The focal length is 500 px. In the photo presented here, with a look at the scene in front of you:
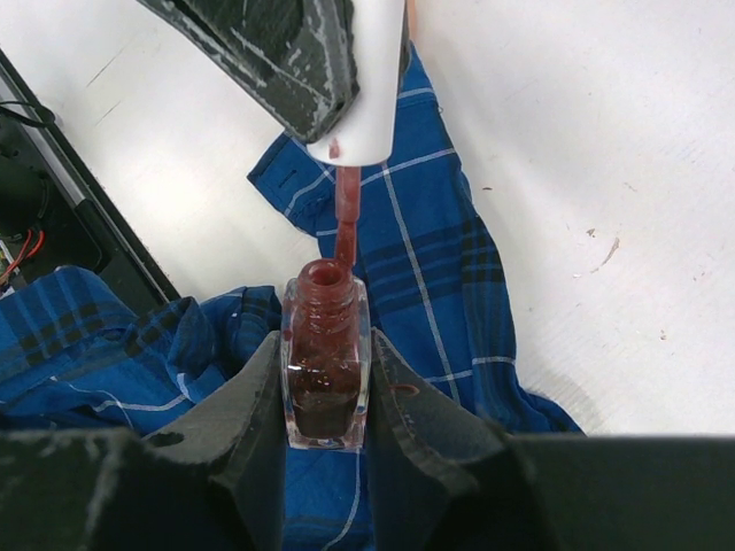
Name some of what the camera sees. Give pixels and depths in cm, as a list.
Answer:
- cap (376, 103): 8.4 cm
- red brush stem (346, 224): 10.0 cm

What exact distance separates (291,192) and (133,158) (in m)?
0.152

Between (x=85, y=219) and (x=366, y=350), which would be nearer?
(x=366, y=350)

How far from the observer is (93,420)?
0.253 metres

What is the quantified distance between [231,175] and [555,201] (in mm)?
232

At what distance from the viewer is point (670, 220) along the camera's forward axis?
0.306m

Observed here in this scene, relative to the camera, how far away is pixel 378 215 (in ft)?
0.966

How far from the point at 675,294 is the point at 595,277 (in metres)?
0.043

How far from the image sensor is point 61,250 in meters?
0.389

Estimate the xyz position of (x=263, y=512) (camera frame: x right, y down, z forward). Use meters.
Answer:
(-0.018, 0.040, 0.083)

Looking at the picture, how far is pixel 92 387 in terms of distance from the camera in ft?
0.757

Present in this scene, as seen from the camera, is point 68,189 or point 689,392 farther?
point 68,189

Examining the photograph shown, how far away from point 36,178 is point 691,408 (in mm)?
494

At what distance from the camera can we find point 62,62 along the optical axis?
439mm

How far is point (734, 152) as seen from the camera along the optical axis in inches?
12.08

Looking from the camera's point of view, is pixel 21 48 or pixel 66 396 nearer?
pixel 66 396

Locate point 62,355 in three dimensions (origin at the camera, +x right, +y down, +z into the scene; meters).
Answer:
(-0.140, 0.037, 0.216)

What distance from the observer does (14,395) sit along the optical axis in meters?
0.224
